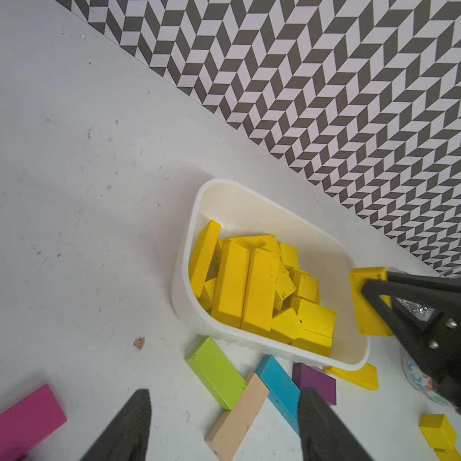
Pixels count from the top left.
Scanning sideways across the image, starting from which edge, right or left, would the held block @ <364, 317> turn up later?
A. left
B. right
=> A
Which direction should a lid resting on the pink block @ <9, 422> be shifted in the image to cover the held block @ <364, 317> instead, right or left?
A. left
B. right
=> B
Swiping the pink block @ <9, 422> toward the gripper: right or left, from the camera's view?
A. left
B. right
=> B
